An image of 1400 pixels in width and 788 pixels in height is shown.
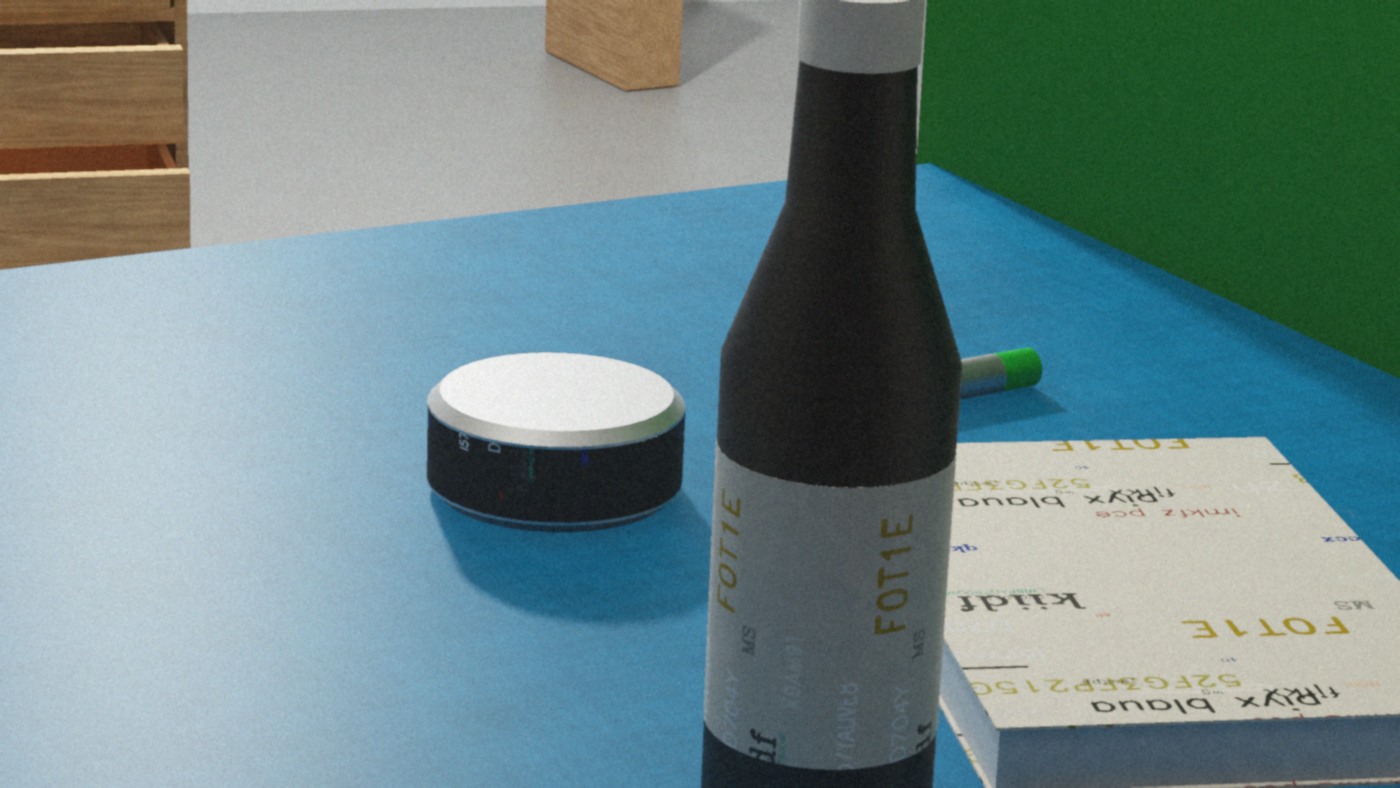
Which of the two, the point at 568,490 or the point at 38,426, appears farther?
the point at 38,426

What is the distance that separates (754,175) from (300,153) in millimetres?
518

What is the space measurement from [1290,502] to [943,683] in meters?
0.167

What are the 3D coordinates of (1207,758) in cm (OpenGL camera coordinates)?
(13.9, -10.0, -93.4)

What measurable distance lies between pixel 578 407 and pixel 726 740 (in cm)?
26.7

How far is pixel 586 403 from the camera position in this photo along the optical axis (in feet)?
3.642

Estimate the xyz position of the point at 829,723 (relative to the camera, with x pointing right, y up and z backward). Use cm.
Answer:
(3.2, -8.2, -84.2)

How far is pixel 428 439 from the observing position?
3.664 feet

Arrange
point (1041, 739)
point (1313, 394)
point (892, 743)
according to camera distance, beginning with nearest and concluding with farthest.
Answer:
point (892, 743)
point (1041, 739)
point (1313, 394)

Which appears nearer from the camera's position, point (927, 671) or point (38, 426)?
point (927, 671)

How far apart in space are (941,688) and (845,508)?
0.175 meters

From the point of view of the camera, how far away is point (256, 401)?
3.946ft

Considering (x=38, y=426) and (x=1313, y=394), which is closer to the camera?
(x=38, y=426)

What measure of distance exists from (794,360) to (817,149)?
0.051 m

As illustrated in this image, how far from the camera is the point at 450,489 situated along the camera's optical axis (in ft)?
3.620

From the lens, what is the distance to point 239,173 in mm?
3787

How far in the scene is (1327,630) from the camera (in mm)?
991

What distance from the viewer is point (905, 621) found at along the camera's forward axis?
839 millimetres

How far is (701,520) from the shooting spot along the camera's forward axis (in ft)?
3.648

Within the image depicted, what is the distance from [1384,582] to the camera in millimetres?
1028

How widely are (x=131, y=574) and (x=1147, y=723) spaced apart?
0.324 m

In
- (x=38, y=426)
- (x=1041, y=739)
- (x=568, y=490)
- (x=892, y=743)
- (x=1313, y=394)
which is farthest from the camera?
(x=1313, y=394)

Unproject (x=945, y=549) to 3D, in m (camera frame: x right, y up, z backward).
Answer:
(0.061, -0.039, -0.847)
